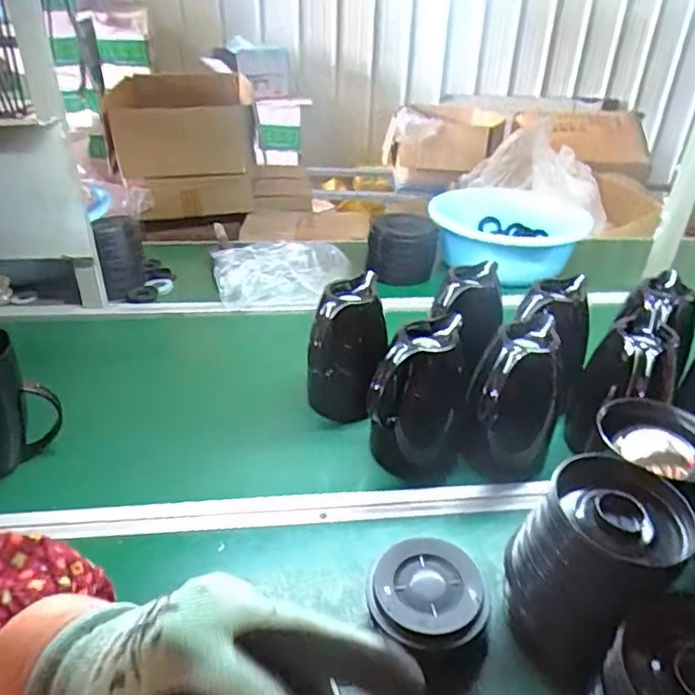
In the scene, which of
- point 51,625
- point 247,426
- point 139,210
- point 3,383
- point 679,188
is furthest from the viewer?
point 139,210

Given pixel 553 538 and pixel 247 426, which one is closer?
pixel 553 538

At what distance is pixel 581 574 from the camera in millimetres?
558

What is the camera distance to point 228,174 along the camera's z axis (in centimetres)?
183.3

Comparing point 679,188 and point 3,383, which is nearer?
point 3,383

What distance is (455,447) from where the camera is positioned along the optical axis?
78.6 centimetres

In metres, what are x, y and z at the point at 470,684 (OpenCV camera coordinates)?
(0.122, 0.334, 0.561)

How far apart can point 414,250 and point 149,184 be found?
0.87m

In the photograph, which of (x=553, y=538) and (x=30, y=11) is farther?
(x=30, y=11)

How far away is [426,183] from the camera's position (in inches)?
106.85

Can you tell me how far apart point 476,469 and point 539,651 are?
0.26 metres

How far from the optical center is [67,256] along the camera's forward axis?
1044 millimetres

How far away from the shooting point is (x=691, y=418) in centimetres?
59.4

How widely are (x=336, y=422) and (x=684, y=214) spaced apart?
0.90 m

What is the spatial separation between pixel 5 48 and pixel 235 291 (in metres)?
1.17

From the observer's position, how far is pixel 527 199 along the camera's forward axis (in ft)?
4.73

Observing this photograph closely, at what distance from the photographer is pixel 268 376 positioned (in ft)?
3.48

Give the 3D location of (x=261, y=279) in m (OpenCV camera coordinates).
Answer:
(-0.175, -0.137, 1.141)

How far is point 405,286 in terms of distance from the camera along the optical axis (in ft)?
4.22

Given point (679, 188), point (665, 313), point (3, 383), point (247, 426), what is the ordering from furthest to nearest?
point (679, 188), point (247, 426), point (665, 313), point (3, 383)

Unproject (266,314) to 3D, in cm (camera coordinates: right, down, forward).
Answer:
(-16.5, -6.7, 114.9)

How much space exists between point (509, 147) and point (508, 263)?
1.01m
